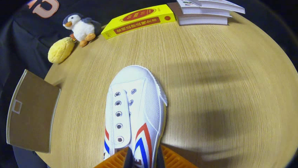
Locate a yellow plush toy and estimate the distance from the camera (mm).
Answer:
(61, 51), 441 mm

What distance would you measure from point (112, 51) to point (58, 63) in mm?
467

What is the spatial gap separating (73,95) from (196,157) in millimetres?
345

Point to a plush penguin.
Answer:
[80,26]

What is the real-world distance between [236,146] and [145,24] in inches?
16.93

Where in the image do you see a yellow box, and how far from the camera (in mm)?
(138, 21), 334 mm

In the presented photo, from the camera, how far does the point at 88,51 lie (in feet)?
1.333

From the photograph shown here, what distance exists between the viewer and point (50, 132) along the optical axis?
0.235 metres

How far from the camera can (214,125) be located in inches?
5.51

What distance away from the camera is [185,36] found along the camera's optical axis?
0.265 metres

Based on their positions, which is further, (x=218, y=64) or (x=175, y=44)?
(x=175, y=44)

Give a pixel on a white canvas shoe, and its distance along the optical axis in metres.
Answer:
(135, 111), 0.145 metres

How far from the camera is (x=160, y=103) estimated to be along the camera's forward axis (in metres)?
0.154

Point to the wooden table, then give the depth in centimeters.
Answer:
(217, 86), 17.1 centimeters

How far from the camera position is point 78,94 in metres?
0.281

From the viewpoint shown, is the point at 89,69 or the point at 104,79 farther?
the point at 89,69

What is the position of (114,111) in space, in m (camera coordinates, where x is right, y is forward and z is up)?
(-0.048, 0.151, -0.043)

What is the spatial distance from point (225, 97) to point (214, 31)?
21.9cm

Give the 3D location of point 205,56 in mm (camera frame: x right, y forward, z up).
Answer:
(114, 212, 68)

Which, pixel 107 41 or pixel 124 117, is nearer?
pixel 124 117

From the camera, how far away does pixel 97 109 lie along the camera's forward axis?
226 mm

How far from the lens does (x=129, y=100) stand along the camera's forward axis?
0.523 feet
